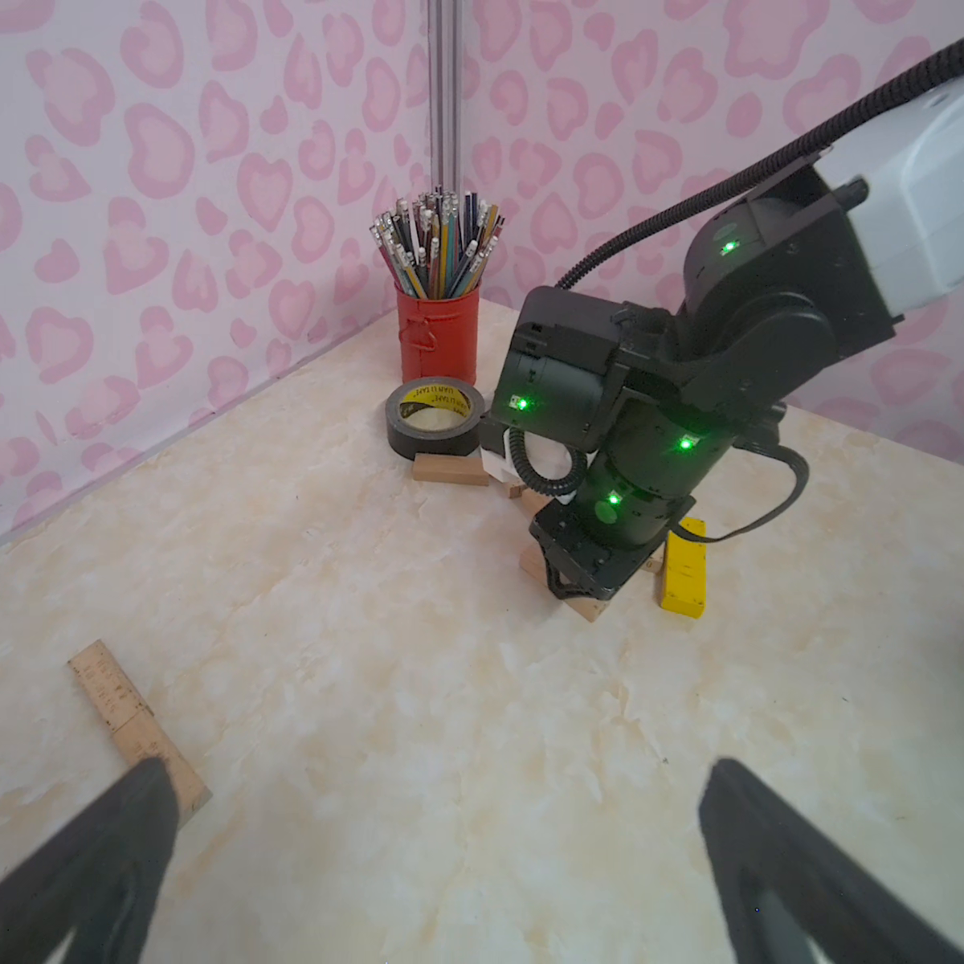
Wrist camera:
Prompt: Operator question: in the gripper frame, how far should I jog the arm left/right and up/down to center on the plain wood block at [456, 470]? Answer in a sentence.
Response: You'd move 1.8 cm right and 14.1 cm down.

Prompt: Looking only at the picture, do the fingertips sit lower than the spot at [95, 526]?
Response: Yes.

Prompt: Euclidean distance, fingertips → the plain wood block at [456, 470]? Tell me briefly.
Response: My estimate: 43.0 cm.

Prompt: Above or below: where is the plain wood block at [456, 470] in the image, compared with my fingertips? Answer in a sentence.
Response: In the image, the plain wood block at [456, 470] is above the fingertips.

